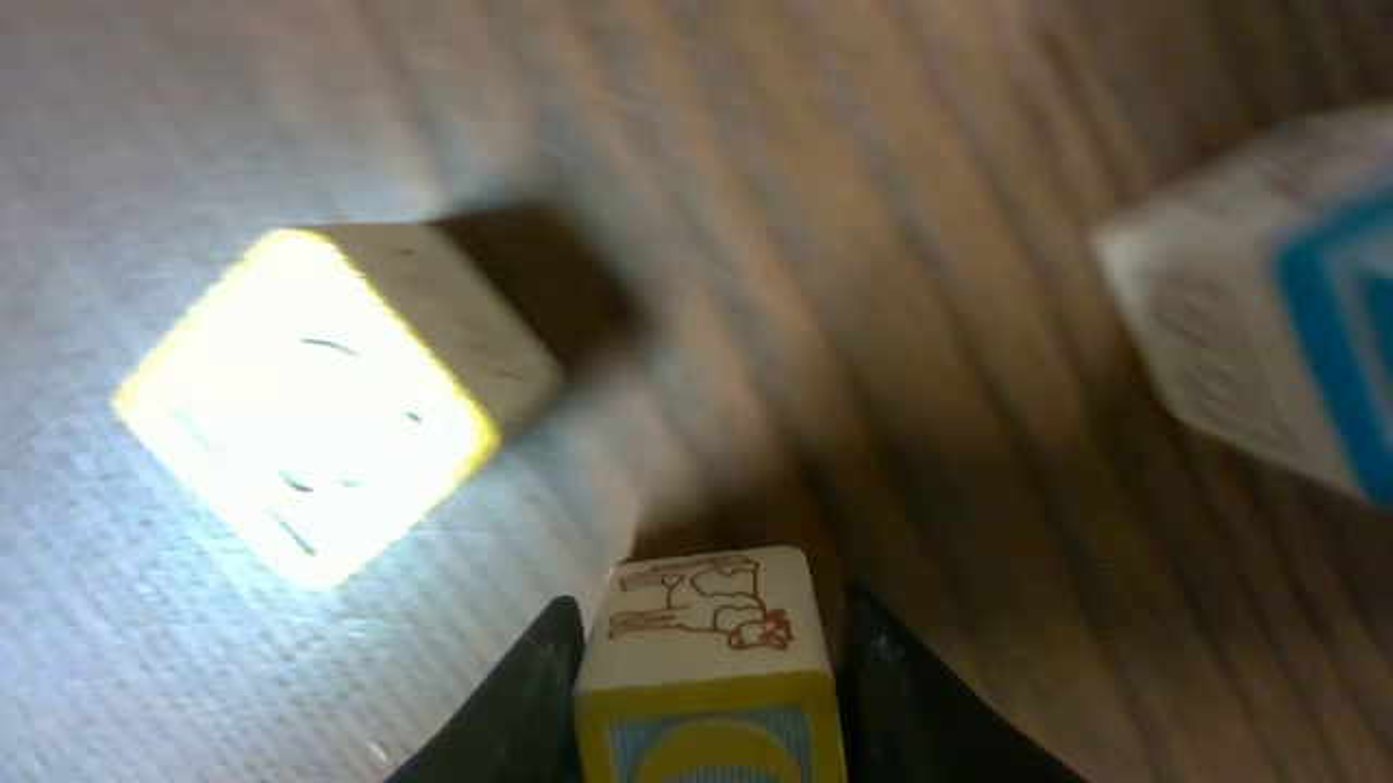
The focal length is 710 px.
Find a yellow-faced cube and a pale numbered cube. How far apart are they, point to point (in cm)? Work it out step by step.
Yellow-faced cube: pixel (704, 684), depth ≈ 7.2 cm
Pale numbered cube: pixel (1250, 253), depth ≈ 6.7 cm
Difference across the image ≈ 6.8 cm
Depth difference = 7.2 - 6.7 = 0.5 cm
Straight-line distance = √(difference across the image² + depth difference²) = √(6.8² + 0.5²) = 6.8 cm
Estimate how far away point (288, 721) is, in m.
0.12
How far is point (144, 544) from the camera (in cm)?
11.1
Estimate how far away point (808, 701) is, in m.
0.07
